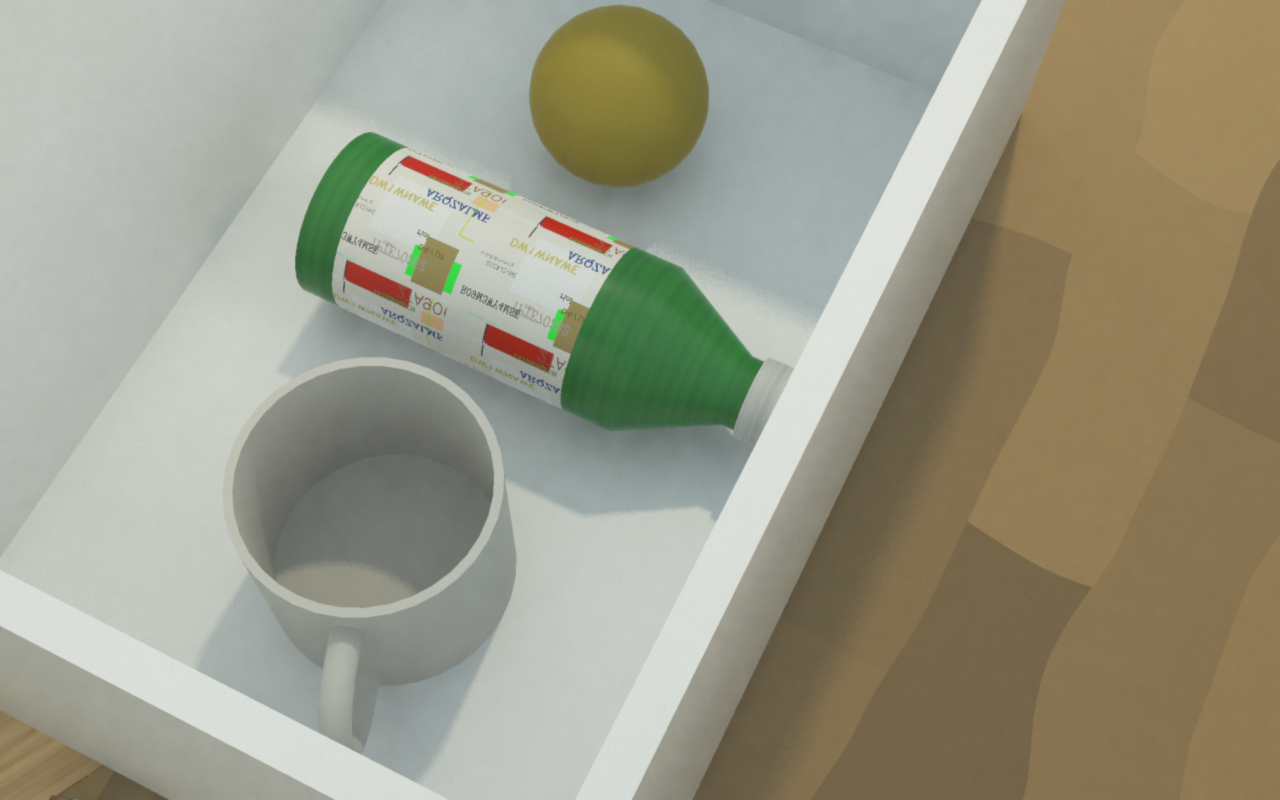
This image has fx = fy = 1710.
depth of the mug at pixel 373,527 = 592mm
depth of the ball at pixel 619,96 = 601mm
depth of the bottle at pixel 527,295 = 569mm
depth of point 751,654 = 523mm
